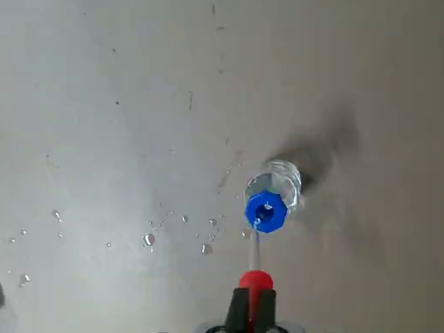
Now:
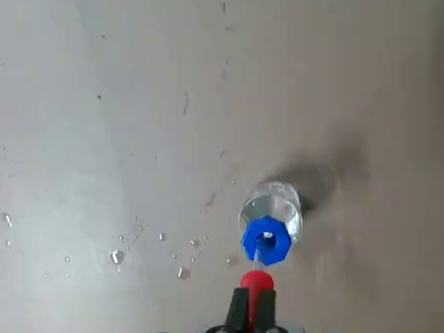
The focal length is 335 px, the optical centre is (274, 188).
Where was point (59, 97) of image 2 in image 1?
[84, 106]
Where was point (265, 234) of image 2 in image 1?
[265, 206]
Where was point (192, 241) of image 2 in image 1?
[211, 221]
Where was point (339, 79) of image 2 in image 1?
[324, 62]
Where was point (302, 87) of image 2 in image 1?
[291, 73]
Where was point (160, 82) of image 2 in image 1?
[167, 83]
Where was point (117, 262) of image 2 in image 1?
[150, 244]
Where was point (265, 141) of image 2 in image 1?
[263, 125]
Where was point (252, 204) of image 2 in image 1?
[253, 181]
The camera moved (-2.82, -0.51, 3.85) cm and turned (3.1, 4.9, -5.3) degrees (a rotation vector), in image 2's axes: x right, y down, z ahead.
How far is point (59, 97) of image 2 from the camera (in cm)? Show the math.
Match in image 1: (84, 106)
Lens distortion: small
Corrected for the turn = (84, 106) rotated by (-3.1, -4.9, 5.3) degrees = (55, 102)
Shift in y = 102 - 97 = 5 px, too small to triangulate
Depth: about 32.4 cm
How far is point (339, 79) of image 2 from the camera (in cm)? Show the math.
Match in image 1: (324, 62)
Lens distortion: small
Corrected for the turn = (324, 62) rotated by (-3.1, -4.9, 5.3) degrees = (305, 87)
Shift in x = 305 - 339 = -34 px
Pixels from centre = 305 - 274 = 31 px
Depth = (focal length * move right - pixels from centre * move ahead) / shift = (335 * (-2.82) - 31 * 3.85) / (-34) = (-944.7 - 119.35) / (-34) = -1064.05 / (-34) = 31.3 cm
